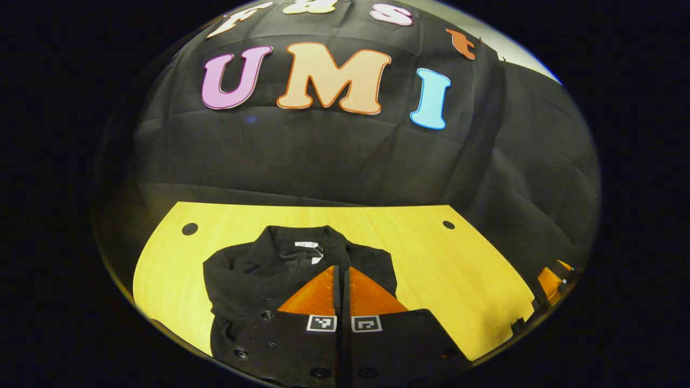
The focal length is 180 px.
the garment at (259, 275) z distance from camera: 24.5cm
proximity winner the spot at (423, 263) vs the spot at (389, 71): the spot at (423, 263)
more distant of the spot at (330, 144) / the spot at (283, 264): the spot at (330, 144)
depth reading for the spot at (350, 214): 50.9cm
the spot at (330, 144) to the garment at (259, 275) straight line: 46.3cm
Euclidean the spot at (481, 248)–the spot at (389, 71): 73.2cm
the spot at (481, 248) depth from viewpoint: 40.0cm
